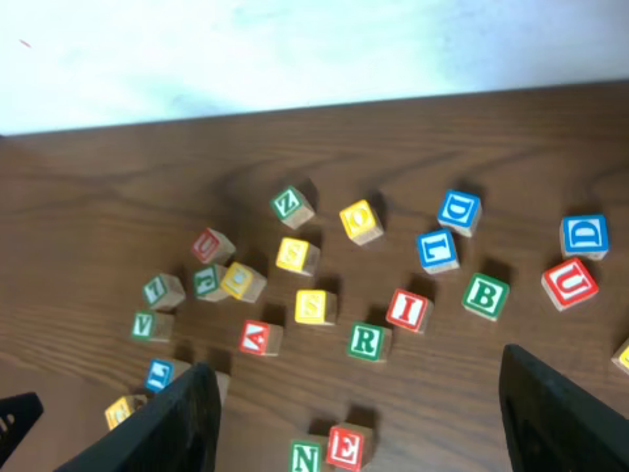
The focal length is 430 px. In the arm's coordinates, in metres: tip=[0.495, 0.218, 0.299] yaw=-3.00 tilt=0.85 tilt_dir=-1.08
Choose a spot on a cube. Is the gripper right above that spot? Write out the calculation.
Cube: at (570, 287)
Spot straight below the gripper: (476, 392)
Offset right in the image ~ 0.080 m
Offset up in the image ~ 0.075 m
Image right, in the arm's axes = (cos(yaw), sin(yaw)) = (cos(-3.00), sin(-3.00)) = (-0.990, -0.141)
Image up, in the arm's axes = (-sin(yaw), cos(yaw)) = (0.141, -0.990)
Move = offset right * image right + offset up * image up = 0.080 * (-0.990, -0.141) + 0.075 * (0.141, -0.990) = (-0.069, -0.086) m
Goal = tip + move = (0.495, 0.218) + (-0.069, -0.086) = (0.426, 0.132) m
Distance to move = sqrt((-0.069)**2 + (-0.086)**2) = 0.110 m
Lined up (within 0.02 m)? 0.110 >= 0.02, so no
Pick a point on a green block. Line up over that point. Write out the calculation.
Green block: at (486, 294)
Spot straight below the gripper: (476, 392)
Offset right in the image ~ 0.018 m
Offset up in the image ~ 0.075 m
Image right, in the arm's axes = (cos(yaw), sin(yaw)) = (cos(-3.00), sin(-3.00)) = (-0.990, -0.141)
Image up, in the arm's axes = (-sin(yaw), cos(yaw)) = (0.141, -0.990)
Move = offset right * image right + offset up * image up = 0.018 * (-0.990, -0.141) + 0.075 * (0.141, -0.990) = (-0.007, -0.077) m
Goal = tip + move = (0.495, 0.218) + (-0.007, -0.077) = (0.488, 0.141) m
Distance to move = sqrt((-0.007)**2 + (-0.077)**2) = 0.077 m
Lined up to begin with (within 0.02 m)? 0.077 >= 0.02, so no
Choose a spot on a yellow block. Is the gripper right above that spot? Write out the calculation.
Yellow block: at (291, 257)
Spot straight below the gripper: (476, 392)
Offset right in the image ~ -0.163 m
Offset up in the image ~ 0.125 m
Image right, in the arm's axes = (cos(yaw), sin(yaw)) = (cos(-3.00), sin(-3.00)) = (-0.990, -0.141)
Image up, in the arm's axes = (-sin(yaw), cos(yaw)) = (0.141, -0.990)
Move = offset right * image right + offset up * image up = -0.163 * (-0.990, -0.141) + 0.125 * (0.141, -0.990) = (0.179, -0.101) m
Goal = tip + move = (0.495, 0.218) + (0.179, -0.101) = (0.674, 0.117) m
Distance to move = sqrt(0.179**2 + (-0.101)**2) = 0.206 m
Lined up (within 0.02 m)? 0.206 >= 0.02, so no
